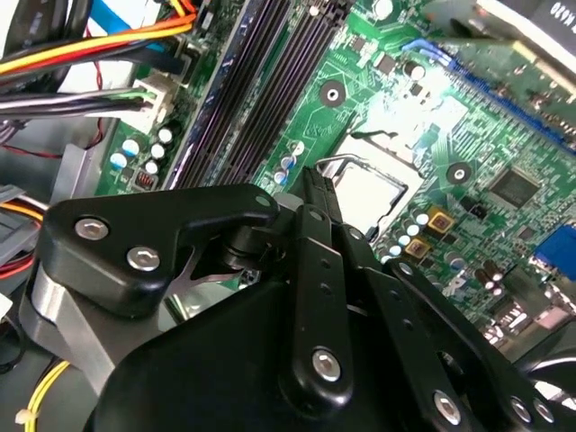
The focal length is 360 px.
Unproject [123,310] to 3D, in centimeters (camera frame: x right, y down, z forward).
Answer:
(-3.2, 1.9, 6.9)

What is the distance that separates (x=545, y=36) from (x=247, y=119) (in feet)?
0.367

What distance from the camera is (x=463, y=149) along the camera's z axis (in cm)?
16.9

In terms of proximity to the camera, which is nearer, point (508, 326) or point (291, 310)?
point (291, 310)

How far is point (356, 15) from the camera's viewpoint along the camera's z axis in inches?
5.65

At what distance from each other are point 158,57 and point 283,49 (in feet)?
0.174

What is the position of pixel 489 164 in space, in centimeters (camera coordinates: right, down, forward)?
(9.8, -2.4, 17.2)

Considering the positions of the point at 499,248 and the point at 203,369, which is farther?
the point at 499,248

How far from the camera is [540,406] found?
0.083 metres

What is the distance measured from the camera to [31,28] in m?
0.099

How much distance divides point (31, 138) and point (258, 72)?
126 mm

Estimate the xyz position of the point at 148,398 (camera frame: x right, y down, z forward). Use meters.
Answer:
(-0.020, 0.027, 0.052)

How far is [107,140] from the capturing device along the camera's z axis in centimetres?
17.8

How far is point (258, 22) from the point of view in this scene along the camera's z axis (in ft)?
0.454

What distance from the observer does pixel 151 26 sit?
113mm

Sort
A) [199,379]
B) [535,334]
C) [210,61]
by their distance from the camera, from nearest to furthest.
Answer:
[199,379] < [210,61] < [535,334]

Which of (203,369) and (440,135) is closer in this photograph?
(203,369)

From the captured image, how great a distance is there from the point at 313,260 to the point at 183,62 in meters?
0.090

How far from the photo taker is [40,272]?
7.2cm

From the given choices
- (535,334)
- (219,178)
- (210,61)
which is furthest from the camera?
(535,334)

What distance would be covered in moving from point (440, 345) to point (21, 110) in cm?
14.4

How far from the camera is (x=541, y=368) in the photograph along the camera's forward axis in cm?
15.9

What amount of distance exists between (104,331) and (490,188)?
0.178 meters
